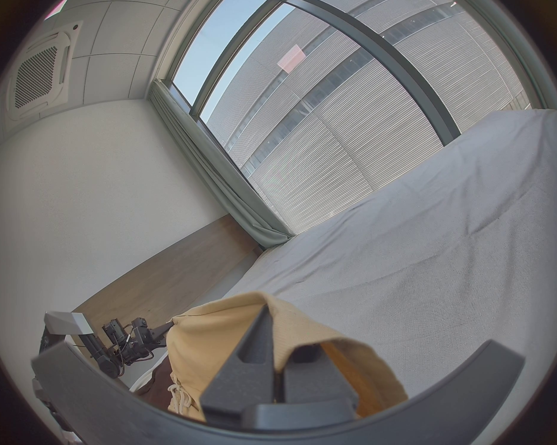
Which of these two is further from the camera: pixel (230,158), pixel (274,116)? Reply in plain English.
The more distant is pixel (230,158).
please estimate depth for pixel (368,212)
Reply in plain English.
The camera is 62.0 centimeters from pixel (368,212).
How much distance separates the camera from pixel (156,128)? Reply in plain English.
Its depth is about 124.2 centimeters.
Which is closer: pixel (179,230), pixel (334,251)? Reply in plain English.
Closer: pixel (334,251)
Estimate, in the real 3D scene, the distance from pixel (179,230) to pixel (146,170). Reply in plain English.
About 63.3 centimeters, straight-line.
